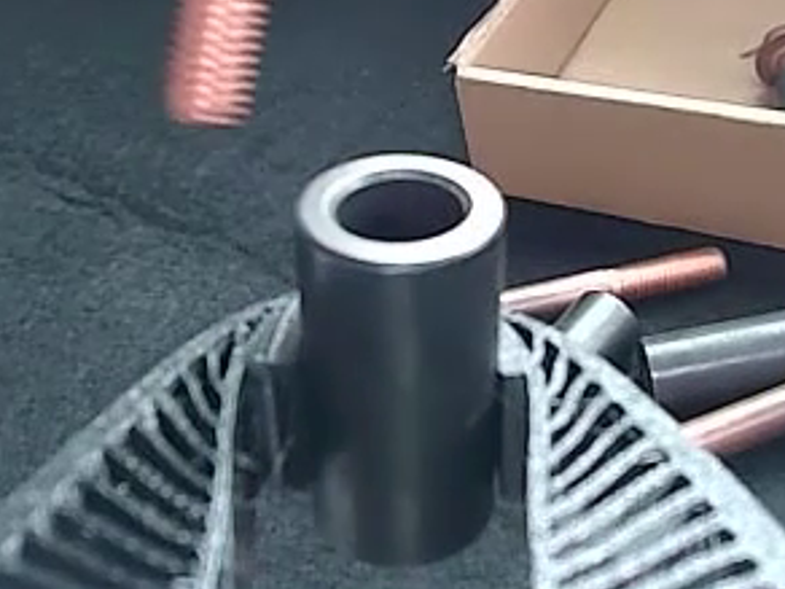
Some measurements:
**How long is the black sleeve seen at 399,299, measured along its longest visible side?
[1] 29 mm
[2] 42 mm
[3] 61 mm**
2

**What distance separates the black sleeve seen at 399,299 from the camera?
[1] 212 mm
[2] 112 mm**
2

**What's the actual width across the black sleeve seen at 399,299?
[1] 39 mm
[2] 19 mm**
2

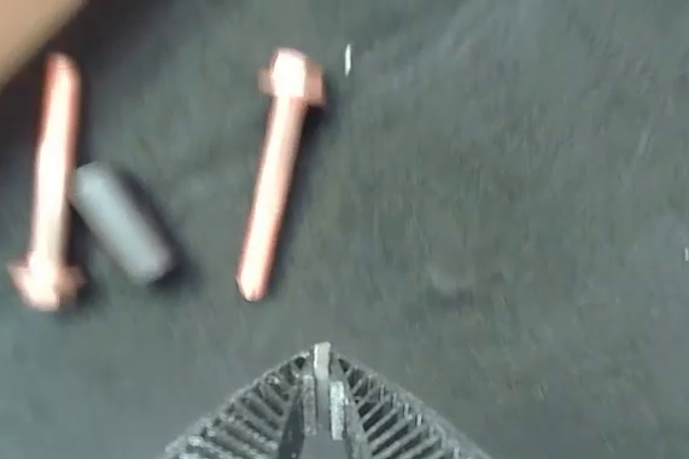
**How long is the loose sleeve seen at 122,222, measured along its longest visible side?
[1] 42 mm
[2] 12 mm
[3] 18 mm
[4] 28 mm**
1

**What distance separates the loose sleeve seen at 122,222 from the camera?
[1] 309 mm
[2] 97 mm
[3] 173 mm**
3

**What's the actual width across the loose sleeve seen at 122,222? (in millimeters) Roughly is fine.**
19 mm

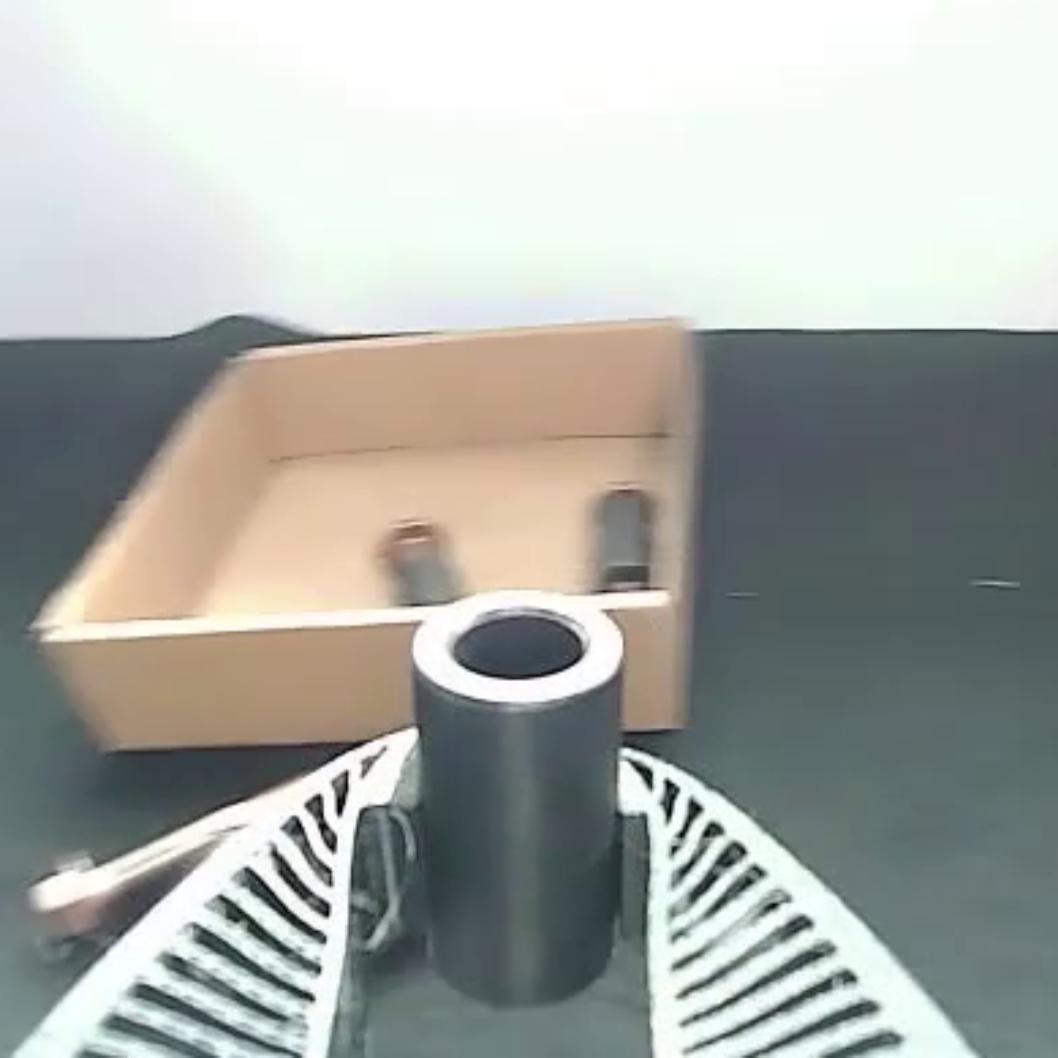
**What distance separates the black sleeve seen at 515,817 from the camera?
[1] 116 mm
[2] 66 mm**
1

